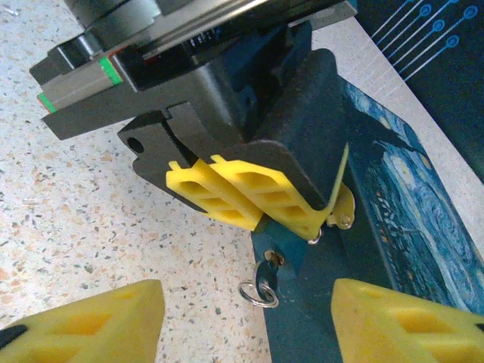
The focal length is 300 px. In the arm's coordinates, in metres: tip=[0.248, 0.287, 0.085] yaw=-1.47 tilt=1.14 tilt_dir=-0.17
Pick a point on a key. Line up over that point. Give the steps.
Key: pixel (266, 274)
Spot straight below the gripper: (170, 329)
Offset right in the picture ≈ 0.010 m
Offset up in the picture ≈ 0.010 m
Picture right, in the arm's axes = (cos(yaw), sin(yaw)) = (cos(-1.47), sin(-1.47)) = (0.101, -0.995)
Picture up, in the arm's axes = (-sin(yaw), cos(yaw)) = (0.995, 0.101)
Move = offset right × picture right + offset up × picture up = 0.010 × (0.101, -0.995) + 0.010 × (0.995, 0.101) = (0.011, -0.009) m
Goal = tip + move = (0.248, 0.287) + (0.011, -0.009) = (0.259, 0.278) m
Length of the move = √(0.011² + (-0.009)²) = 0.014 m
Lined up before moving (within 0.02 m)? 0.014 < 0.02, so yes
